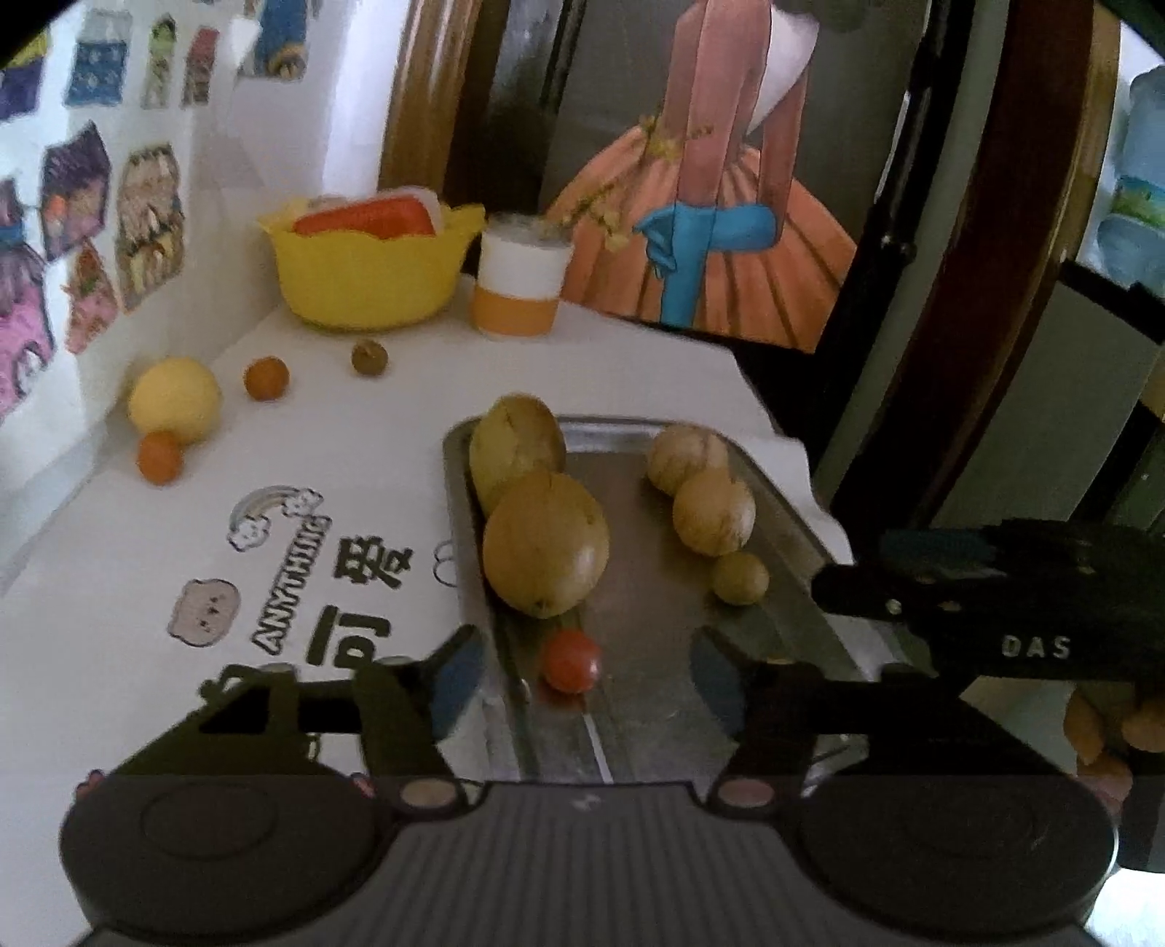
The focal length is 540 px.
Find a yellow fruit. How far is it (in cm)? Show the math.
Position in the image: (547, 537)
Edge pixels: (509, 605), (582, 486)
Size in the image = sqrt((582 - 509)^2 + (605 - 486)^2) = 140 px
True size ≈ 6.1 cm
Depth = focal length * true size / size in the image = 540 * 6.1 / 140 = 23.5 cm
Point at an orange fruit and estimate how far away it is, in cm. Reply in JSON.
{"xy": [159, 452], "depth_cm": 23.3}
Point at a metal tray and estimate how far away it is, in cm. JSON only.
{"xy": [645, 725], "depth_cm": 20.7}
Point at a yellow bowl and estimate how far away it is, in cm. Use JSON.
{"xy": [346, 280], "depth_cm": 37.3}
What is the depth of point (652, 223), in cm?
78.5
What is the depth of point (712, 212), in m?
0.79
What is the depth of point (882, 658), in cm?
24.1
